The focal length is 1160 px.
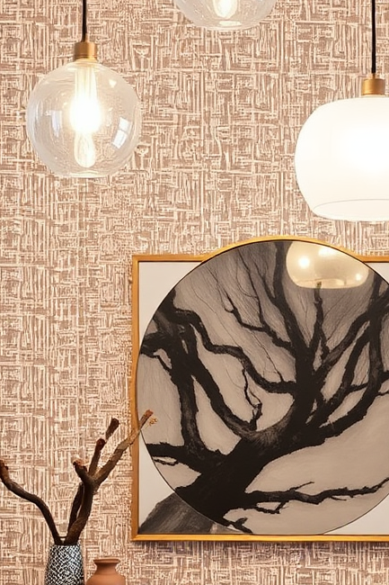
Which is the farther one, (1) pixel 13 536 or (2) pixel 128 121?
(1) pixel 13 536

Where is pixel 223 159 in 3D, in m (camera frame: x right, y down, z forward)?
(0.08, -0.38, 3.39)

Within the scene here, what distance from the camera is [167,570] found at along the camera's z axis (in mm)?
3319

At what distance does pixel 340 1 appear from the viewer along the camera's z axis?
134 inches

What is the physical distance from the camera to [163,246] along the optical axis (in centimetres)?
338

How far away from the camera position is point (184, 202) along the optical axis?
339 centimetres

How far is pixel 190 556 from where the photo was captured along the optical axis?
3.32 m

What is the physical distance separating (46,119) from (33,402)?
53.6 inches

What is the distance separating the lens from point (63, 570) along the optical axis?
3070mm

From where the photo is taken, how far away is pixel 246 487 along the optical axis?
328 centimetres

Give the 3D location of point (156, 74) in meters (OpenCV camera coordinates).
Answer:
(-0.11, -0.63, 3.43)

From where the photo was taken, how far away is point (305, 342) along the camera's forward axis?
3.30 m

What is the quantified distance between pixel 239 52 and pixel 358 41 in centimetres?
35

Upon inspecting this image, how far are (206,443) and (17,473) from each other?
55 cm

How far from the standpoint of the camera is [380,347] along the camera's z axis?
3.28 meters

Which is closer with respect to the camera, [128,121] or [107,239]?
[128,121]

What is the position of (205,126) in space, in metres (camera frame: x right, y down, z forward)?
(0.03, -0.48, 3.40)

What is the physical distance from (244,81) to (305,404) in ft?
3.12

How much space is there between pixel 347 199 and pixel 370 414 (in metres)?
1.43

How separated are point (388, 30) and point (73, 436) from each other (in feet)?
4.87

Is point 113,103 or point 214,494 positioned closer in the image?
point 113,103
